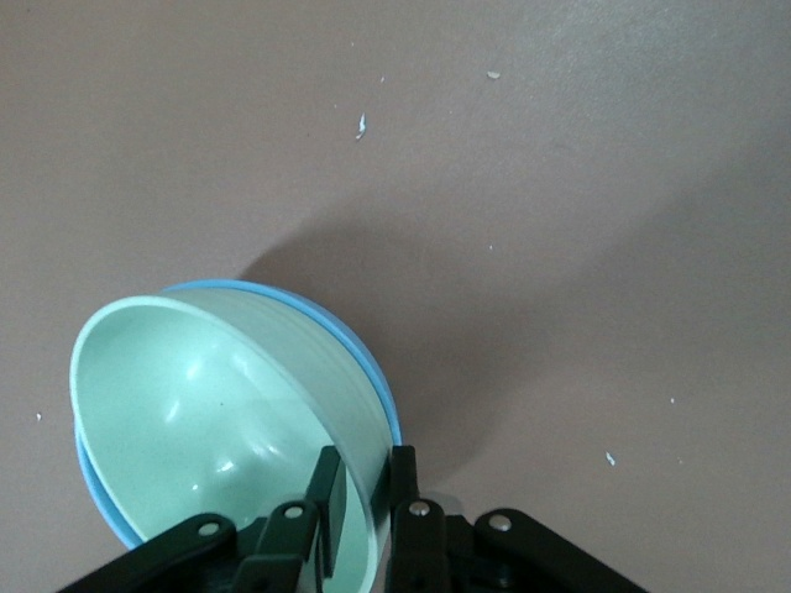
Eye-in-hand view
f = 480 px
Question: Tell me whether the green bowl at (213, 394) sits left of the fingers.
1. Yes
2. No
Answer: 1.

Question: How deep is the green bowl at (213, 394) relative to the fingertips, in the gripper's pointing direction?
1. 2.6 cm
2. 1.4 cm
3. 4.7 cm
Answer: 3.

